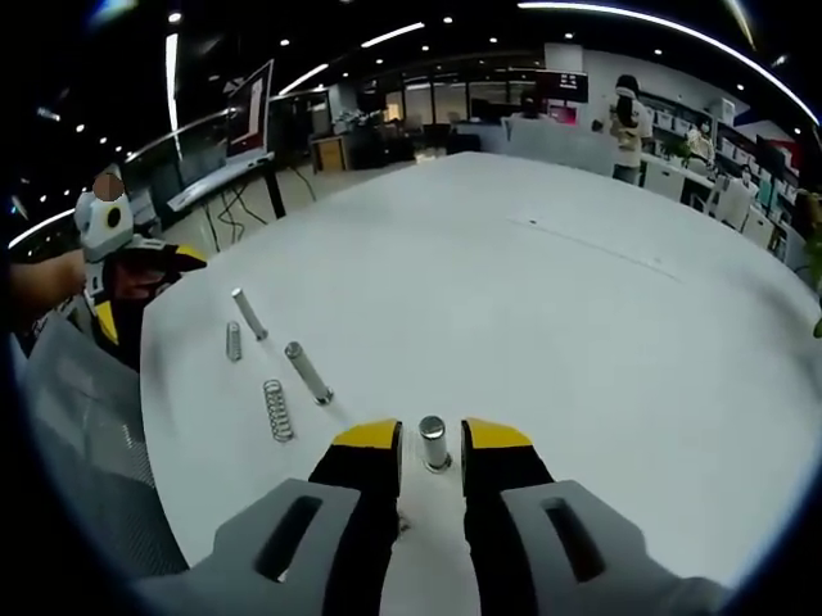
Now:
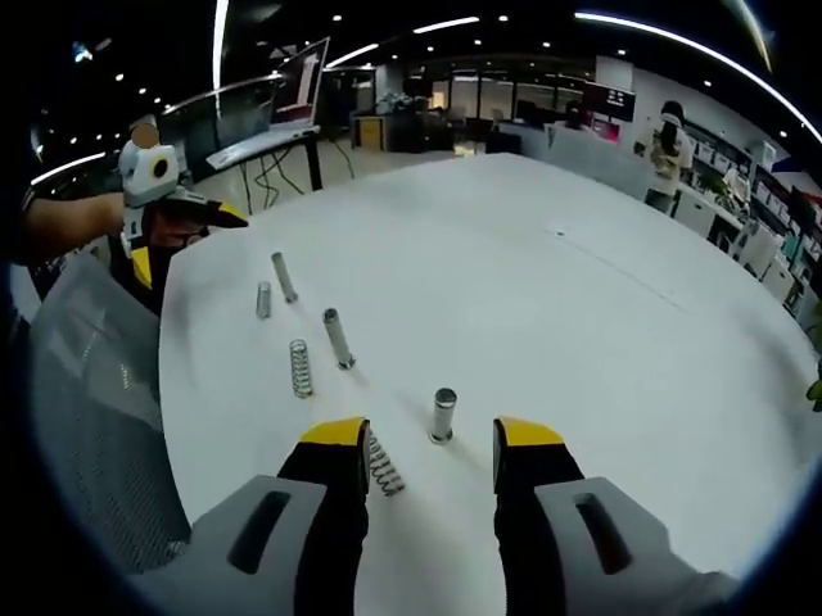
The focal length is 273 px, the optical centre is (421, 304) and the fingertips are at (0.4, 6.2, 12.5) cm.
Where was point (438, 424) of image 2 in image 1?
[432, 455]
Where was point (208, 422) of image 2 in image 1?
[196, 477]
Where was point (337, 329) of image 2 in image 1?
[304, 363]
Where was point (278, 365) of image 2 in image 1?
[255, 409]
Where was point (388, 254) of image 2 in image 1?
[354, 273]
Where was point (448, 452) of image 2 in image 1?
[448, 478]
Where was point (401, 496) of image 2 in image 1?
[406, 534]
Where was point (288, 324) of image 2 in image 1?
[260, 363]
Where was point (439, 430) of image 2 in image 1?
[435, 460]
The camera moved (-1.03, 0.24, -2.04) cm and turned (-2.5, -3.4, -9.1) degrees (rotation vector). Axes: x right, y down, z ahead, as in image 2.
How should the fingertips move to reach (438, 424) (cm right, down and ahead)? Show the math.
Same point in image 1: (432, 455)
Lens distortion: too large to triangulate
Depth by eye ~ 15.2 cm
Right of the camera ~ 1.0 cm
Down from the camera ~ 7.1 cm
Offset = (right, down, depth) - fingertips = (1.0, 7.1, 15.2) - (0.4, 6.2, 12.5) = (0.6, 0.9, 2.7) cm
Between the fingers? no
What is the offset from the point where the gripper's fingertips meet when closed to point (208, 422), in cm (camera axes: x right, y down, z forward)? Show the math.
Same point in image 1: (196, 477)
Lens distortion: too large to triangulate
Depth by eye ~ 16.3 cm
Right of the camera ~ -18.2 cm
Down from the camera ~ 10.1 cm
Offset = (right, down, depth) - fingertips = (-18.2, 10.1, 16.3) - (0.4, 6.2, 12.5) = (-18.6, 3.9, 3.8) cm
Between the fingers? no
